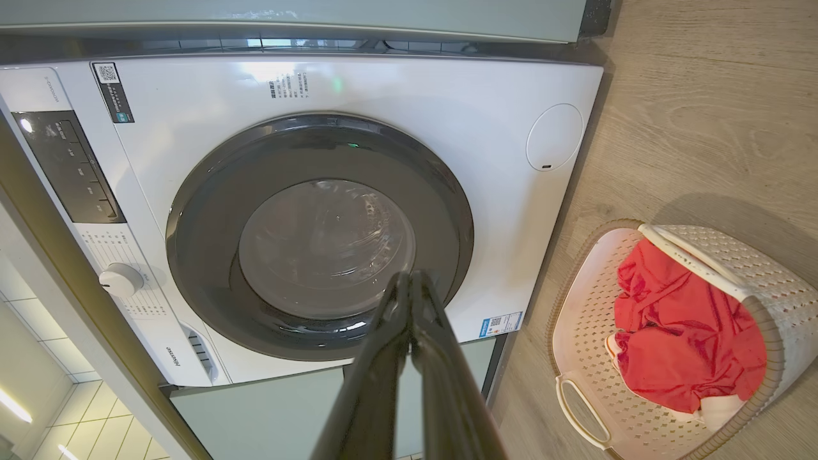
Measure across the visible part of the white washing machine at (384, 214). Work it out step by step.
Real size ≈ 81.1 cm
Endpoints: (68, 225), (558, 208)
Apparent size = √((558 - 68)² + (225 - 208)²) = 490 px
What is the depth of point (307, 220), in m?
0.52
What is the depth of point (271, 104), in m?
0.41
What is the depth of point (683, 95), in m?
0.41
